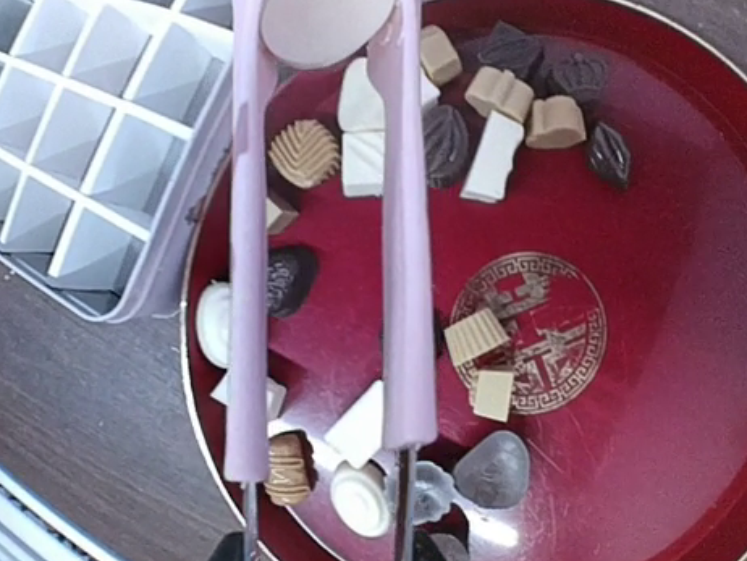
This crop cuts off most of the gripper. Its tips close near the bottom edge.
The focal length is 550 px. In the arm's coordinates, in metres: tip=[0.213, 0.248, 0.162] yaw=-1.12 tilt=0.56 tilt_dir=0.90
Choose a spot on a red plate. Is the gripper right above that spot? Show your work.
Red plate: pixel (671, 387)
Going straight down, the gripper lands at: (416, 409)
Gap right in the image ≈ 0.118 m
Gap up in the image ≈ 0.004 m
Image right, in the arm's axes = (cos(yaw), sin(yaw)) = (cos(-1.12), sin(-1.12)) = (0.436, -0.900)
Image up, in the arm's axes = (-sin(yaw), cos(yaw)) = (0.900, 0.436)
Move = gap right × image right + gap up × image up = 0.118 × (0.436, -0.900) + 0.004 × (0.900, 0.436) = (0.055, -0.104) m
Goal = tip + move = (0.213, 0.248) + (0.055, -0.104) = (0.268, 0.144) m
Length of the move = √(0.055² + (-0.104)²) = 0.118 m
Lined up (within 0.02 m)? 0.118 ≥ 0.02, so no
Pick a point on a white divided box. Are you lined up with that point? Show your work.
White divided box: pixel (78, 134)
Going straight down, the gripper lands at: (416, 409)
Gap right in the image ≈ -0.162 m
Gap up in the image ≈ 0.136 m
Image right, in the arm's axes = (cos(yaw), sin(yaw)) = (cos(-1.12), sin(-1.12)) = (0.436, -0.900)
Image up, in the arm's axes = (-sin(yaw), cos(yaw)) = (0.900, 0.436)
Move = gap right × image right + gap up × image up = -0.162 × (0.436, -0.900) + 0.136 × (0.900, 0.436) = (0.052, 0.205) m
Goal = tip + move = (0.213, 0.248) + (0.052, 0.205) = (0.265, 0.453) m
Length of the move = √(0.052² + 0.205²) = 0.211 m
Lined up (within 0.02 m)? 0.211 ≥ 0.02, so no
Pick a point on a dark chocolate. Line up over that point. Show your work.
Dark chocolate: pixel (445, 128)
Going straight down, the gripper lands at: (416, 409)
Gap right in the image ≈ 0.019 m
Gap up in the image ≈ 0.119 m
Image right, in the arm's axes = (cos(yaw), sin(yaw)) = (cos(-1.12), sin(-1.12)) = (0.436, -0.900)
Image up, in the arm's axes = (-sin(yaw), cos(yaw)) = (0.900, 0.436)
Move = gap right × image right + gap up × image up = 0.019 × (0.436, -0.900) + 0.119 × (0.900, 0.436) = (0.115, 0.035) m
Goal = tip + move = (0.213, 0.248) + (0.115, 0.035) = (0.328, 0.283) m
Length of the move = √(0.115² + 0.035²) = 0.120 m
Lined up before moving (within 0.02 m)? 0.120 ≥ 0.02, so no
